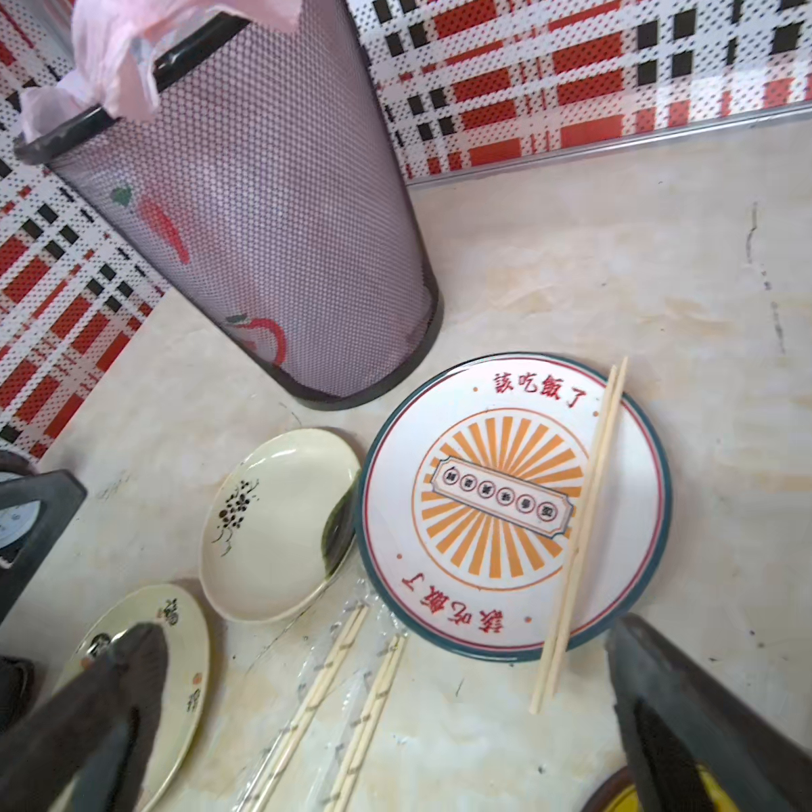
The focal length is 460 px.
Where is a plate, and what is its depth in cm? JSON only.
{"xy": [275, 548], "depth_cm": 36.8}
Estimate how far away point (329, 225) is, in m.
0.306
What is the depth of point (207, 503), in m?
0.431
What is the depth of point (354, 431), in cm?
40.7
